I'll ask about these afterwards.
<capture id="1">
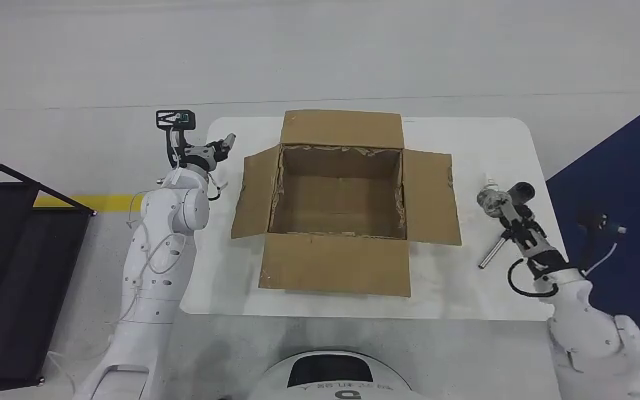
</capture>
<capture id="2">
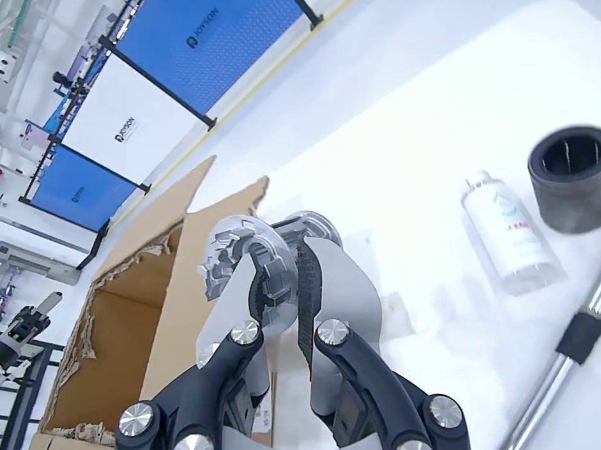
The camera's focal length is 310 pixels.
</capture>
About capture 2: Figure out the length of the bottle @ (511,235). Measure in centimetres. Approximately 11 cm
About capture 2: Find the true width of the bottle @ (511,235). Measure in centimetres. Approximately 4 cm
